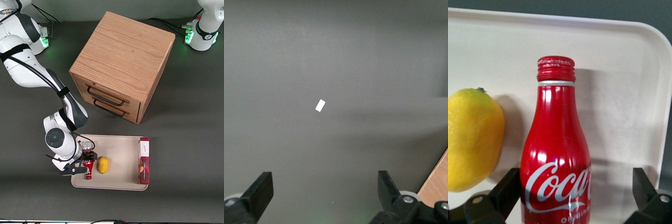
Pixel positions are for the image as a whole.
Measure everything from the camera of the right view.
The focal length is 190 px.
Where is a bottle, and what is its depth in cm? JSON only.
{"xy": [556, 161], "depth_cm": 11.9}
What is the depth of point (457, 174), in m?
0.130
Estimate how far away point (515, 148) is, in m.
0.180
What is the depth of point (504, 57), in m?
0.182
